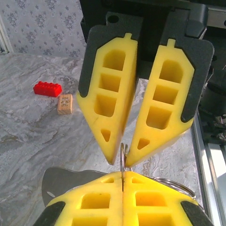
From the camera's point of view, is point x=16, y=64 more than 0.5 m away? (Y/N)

Y

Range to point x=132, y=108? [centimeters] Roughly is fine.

~44 cm

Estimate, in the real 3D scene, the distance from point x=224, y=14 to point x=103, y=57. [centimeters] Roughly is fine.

~7 cm

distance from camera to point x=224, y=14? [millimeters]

~97 mm

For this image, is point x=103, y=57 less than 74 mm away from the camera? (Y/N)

N

